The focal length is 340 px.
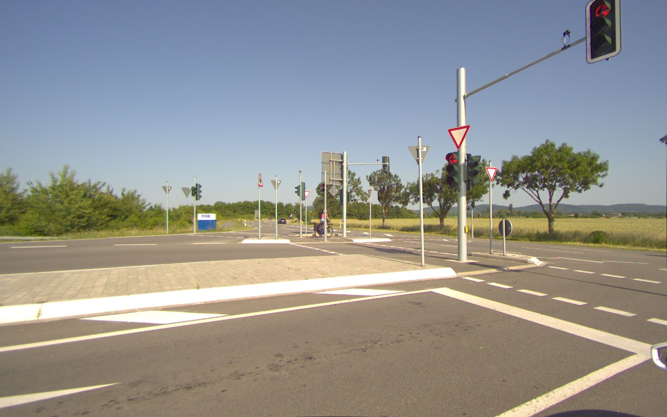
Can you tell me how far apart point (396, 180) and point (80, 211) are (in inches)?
1683

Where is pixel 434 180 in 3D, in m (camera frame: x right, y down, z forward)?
(13.67, -4.10, 47.52)

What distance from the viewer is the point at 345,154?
25484 millimetres

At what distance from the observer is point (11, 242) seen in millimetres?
12201

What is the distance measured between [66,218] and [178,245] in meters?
20.0

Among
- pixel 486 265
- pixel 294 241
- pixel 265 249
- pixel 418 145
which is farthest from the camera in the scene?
pixel 294 241

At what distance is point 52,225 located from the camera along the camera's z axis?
1027 inches

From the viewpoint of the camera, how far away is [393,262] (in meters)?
9.01

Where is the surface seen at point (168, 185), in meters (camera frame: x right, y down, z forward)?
(-10.53, -1.54, 21.46)

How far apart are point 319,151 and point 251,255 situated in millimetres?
14897

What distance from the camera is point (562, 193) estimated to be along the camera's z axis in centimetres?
3594

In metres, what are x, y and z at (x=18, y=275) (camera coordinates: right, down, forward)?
(-5.73, 1.11, 6.18)

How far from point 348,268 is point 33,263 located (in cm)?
768

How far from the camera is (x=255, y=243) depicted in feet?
49.9

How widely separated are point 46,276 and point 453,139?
10.9 m

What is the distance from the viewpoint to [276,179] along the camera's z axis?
18471mm

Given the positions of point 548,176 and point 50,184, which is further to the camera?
point 548,176

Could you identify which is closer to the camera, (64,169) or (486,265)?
(486,265)

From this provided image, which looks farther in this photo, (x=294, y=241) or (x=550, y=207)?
(x=550, y=207)

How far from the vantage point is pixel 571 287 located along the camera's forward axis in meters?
7.01

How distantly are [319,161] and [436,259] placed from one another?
1579 cm

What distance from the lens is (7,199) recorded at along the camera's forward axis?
26418mm

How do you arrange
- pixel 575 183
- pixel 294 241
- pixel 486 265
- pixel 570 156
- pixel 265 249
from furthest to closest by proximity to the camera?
1. pixel 575 183
2. pixel 570 156
3. pixel 294 241
4. pixel 265 249
5. pixel 486 265
